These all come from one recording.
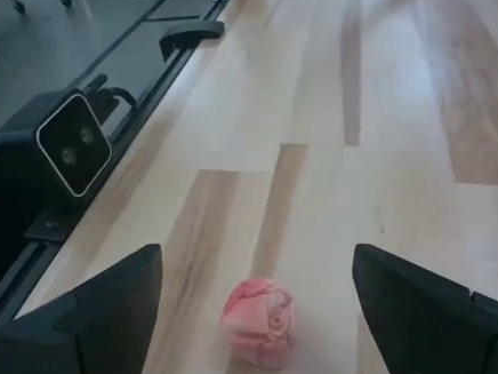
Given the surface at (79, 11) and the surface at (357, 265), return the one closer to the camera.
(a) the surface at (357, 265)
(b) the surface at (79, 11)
(a) the surface at (357, 265)
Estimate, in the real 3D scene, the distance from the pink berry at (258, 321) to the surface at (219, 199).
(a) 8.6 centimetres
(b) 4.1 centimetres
(a) 8.6 centimetres
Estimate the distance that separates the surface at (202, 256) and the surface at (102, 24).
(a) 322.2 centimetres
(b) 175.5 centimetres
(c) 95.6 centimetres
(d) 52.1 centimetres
(a) 322.2 centimetres
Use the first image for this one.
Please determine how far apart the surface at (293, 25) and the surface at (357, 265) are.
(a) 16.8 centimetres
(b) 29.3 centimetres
(b) 29.3 centimetres
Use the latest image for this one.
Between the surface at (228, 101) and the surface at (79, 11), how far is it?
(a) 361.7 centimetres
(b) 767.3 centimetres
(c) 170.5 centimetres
(a) 361.7 centimetres
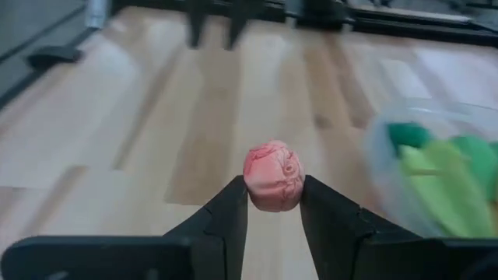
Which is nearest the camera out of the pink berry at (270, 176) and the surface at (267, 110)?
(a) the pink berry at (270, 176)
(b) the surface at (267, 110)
(a) the pink berry at (270, 176)
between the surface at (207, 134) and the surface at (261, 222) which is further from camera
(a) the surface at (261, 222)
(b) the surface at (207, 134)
(b) the surface at (207, 134)
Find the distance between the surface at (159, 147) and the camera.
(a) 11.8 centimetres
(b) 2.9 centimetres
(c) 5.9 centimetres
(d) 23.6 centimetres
(d) 23.6 centimetres
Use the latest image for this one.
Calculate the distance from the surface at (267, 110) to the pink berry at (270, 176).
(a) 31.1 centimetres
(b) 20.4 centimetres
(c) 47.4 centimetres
(b) 20.4 centimetres
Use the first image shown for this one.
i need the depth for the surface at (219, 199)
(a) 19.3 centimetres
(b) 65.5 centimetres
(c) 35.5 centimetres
(a) 19.3 centimetres
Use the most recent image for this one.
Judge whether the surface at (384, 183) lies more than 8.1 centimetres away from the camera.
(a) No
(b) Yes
(b) Yes
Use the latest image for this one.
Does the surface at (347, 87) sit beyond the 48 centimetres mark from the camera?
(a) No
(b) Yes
(a) No
